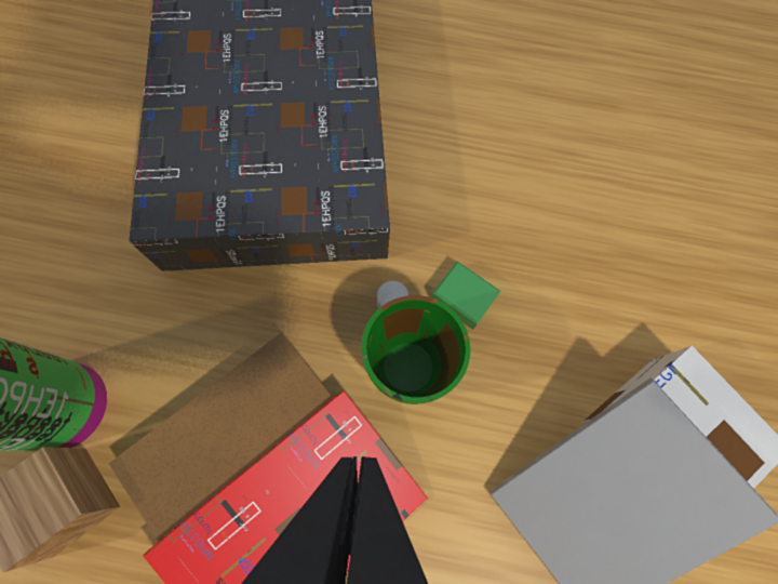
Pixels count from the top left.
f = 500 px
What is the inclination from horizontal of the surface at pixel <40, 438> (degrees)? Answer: 90
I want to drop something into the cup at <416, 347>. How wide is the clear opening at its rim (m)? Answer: 0.053
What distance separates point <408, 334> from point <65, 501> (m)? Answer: 0.205
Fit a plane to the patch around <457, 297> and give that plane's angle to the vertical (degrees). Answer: 90
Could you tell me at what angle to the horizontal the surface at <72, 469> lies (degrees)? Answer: 90
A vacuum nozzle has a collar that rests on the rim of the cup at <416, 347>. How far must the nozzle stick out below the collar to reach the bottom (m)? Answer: 0.060
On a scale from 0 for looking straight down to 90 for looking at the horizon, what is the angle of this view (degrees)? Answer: 19
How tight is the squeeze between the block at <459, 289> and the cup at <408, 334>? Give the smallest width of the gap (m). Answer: 0.023
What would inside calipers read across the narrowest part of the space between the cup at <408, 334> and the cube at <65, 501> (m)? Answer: 0.161
